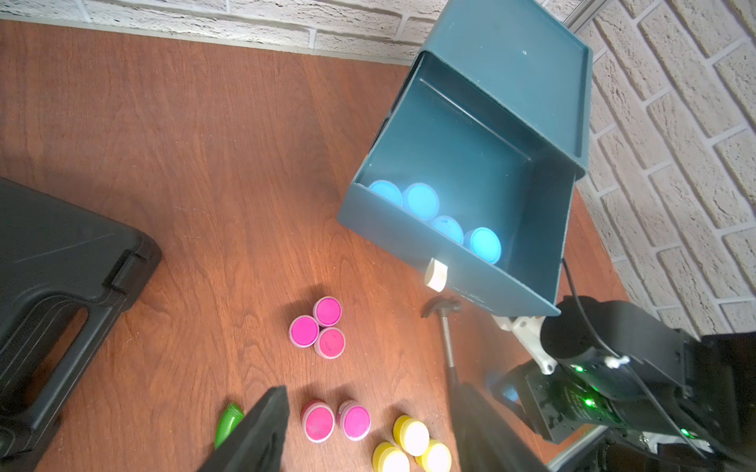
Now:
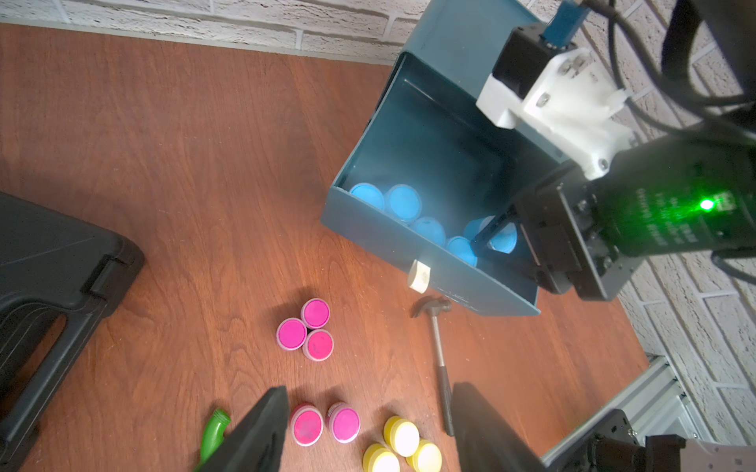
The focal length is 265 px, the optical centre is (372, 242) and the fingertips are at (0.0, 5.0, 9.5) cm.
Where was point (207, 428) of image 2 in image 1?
[221, 422]
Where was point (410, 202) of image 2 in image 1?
[428, 201]
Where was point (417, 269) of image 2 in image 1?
[435, 267]
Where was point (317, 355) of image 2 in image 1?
[328, 353]
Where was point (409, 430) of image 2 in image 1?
[419, 430]
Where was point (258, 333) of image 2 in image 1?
[271, 329]
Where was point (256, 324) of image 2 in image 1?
[269, 321]
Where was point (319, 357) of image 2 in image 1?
[330, 355]
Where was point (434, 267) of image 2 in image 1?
[451, 266]
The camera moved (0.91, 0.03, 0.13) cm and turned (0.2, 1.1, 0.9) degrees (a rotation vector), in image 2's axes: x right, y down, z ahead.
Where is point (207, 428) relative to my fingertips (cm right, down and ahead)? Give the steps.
In image 1: (221, 422)
Lens distortion: small
Corrected for the turn = (221, 422) rotated by (-0.2, -1.1, -0.9) degrees = (217, 428)
Disparity in x = 217 − 207 = 10 px
Pixels from centre = 217 − 372 = -155 px
Depth = (focal length × move right − pixels from centre × move ahead) / disparity = (265 × 0.91 − (-155) × 0.13) / 10 = (241.15 − (-20.15)) / 10 = 261.3 / 10 = 26.1 cm
Right of the camera ≈ -16.3 cm
Down from the camera ≈ 17.2 cm
Offset = (right, down, depth) − fingertips = (-16.3, 17.2, 26.1) − (0.0, 5.0, 9.5) = (-16.3, 12.2, 16.6) cm
Between the fingers? no
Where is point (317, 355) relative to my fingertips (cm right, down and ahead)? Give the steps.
In image 1: (328, 353)
Lens distortion: small
Corrected for the turn = (328, 353) rotated by (-0.2, -1.1, -0.9) degrees = (324, 355)
Disparity in x = 324 − 317 = 7 px, too small to triangulate
Depth by eye ≈ 30.3 cm
Right of the camera ≈ -6.3 cm
Down from the camera ≈ 12.1 cm
Offset = (right, down, depth) − fingertips = (-6.3, 12.1, 30.3) − (0.0, 5.0, 9.5) = (-6.3, 7.1, 20.8) cm
Between the fingers? no
